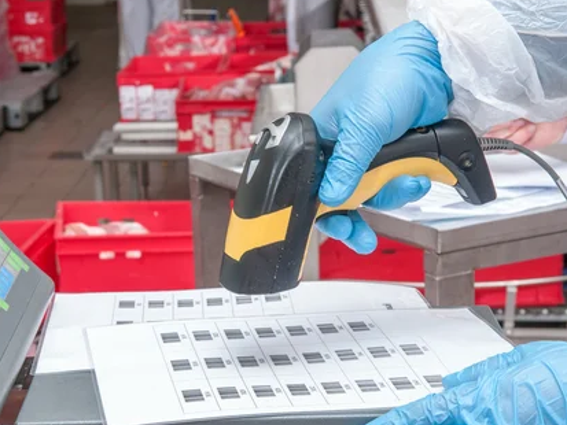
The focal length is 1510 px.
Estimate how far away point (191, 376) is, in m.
1.018
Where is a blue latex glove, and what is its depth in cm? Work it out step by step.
Position in the image: (378, 121)
Edge pixels: (337, 236), (416, 22)
Size in the image = √((416 − 337)² + (236 − 22)²) = 228 px
Physical size ≈ 16.9 cm
Distance = focal length × physical size ÷ size in the image = 1510 × 16.9 ÷ 228 = 111.9 cm
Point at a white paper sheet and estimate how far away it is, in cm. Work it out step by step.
Position in the image: (282, 363)
Edge pixels: (96, 380), (508, 343)
Size in the image = √((508 − 96)² + (380 − 343)²) = 414 px
Physical size ≈ 28.5 cm
Distance = focal length × physical size ÷ size in the image = 1510 × 28.5 ÷ 414 = 103.9 cm
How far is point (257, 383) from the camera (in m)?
1.009
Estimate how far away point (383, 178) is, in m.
1.111
